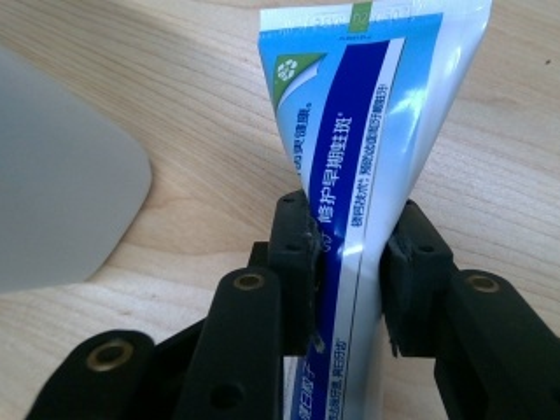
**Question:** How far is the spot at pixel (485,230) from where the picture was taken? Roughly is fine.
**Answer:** 6 inches

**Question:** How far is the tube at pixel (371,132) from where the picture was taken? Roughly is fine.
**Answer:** 3 inches

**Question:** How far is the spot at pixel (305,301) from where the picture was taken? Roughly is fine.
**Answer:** 3 inches

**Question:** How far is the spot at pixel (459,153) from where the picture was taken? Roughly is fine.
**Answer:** 6 inches

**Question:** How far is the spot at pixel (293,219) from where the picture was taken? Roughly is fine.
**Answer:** 3 inches

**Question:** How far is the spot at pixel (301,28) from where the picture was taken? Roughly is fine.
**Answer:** 3 inches

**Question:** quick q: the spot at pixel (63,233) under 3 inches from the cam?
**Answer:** no

